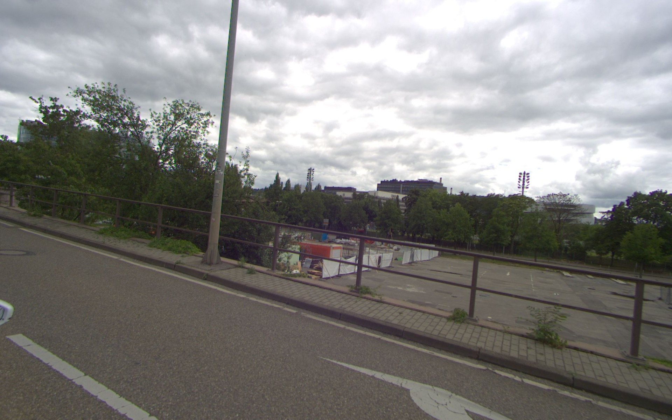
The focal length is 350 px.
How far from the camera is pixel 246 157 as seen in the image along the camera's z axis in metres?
12.9

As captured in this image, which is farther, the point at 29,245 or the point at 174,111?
the point at 174,111

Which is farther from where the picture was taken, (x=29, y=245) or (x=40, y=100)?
(x=40, y=100)

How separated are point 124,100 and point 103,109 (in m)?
1.33

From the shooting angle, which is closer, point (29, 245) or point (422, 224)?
point (29, 245)

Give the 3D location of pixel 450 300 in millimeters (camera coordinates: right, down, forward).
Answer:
(9340, 6481, 28567)

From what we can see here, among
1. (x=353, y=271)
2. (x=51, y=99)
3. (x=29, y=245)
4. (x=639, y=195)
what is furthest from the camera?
(x=639, y=195)

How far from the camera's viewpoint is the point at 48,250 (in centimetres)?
780

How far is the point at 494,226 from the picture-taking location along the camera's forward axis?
72.5m

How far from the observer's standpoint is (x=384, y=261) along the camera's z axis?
44551mm

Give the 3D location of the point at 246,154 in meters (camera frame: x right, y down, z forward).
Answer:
(-3.36, -2.32, 12.76)

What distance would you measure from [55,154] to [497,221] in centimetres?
7335

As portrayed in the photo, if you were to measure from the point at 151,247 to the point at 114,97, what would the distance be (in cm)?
610

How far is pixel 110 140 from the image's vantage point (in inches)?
468

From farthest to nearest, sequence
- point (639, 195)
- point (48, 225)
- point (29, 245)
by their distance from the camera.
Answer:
point (639, 195), point (48, 225), point (29, 245)

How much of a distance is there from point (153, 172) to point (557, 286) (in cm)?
4683

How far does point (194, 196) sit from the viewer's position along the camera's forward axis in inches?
401

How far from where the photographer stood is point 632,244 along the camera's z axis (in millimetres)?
63559

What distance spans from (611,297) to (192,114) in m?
46.8

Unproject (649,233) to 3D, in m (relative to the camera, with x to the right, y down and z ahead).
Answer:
(55.87, 2.39, 61.89)

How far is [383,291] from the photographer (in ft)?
96.2

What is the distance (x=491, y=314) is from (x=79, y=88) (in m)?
26.4

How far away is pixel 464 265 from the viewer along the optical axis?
57910mm
